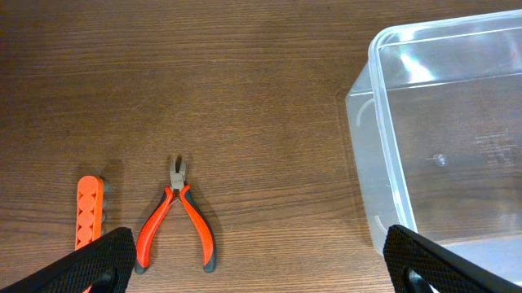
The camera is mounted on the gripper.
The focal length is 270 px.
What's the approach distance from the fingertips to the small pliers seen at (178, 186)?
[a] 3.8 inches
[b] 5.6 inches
[b] 5.6 inches
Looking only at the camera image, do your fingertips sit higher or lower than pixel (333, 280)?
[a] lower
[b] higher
[b] higher
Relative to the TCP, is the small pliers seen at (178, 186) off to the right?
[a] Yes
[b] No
[b] No
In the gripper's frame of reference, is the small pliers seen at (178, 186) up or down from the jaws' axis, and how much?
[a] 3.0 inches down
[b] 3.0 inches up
[a] 3.0 inches down
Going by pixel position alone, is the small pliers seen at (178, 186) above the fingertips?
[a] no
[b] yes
[b] yes
